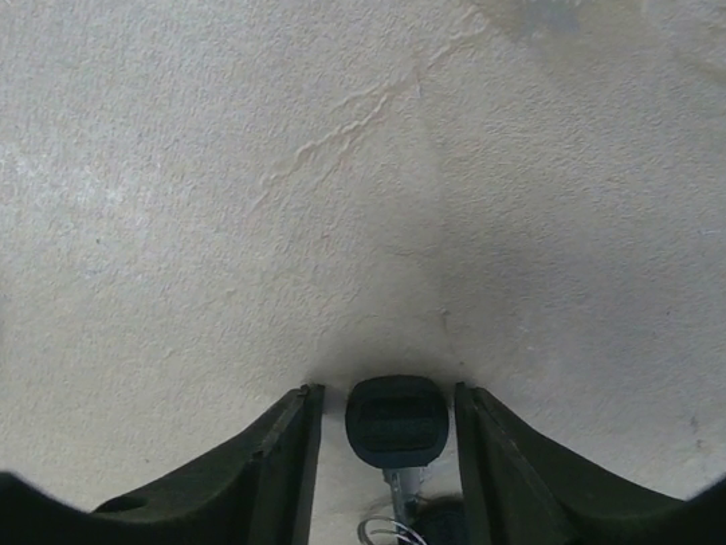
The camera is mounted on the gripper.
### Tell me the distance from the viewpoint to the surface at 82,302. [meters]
0.148 m.

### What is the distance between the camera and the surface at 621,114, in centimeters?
12.0 cm.

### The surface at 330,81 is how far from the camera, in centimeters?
12.2 cm.

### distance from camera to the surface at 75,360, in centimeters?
15.5 cm.

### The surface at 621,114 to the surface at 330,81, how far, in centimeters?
6.2 cm.

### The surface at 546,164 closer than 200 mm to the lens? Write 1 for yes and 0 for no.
1

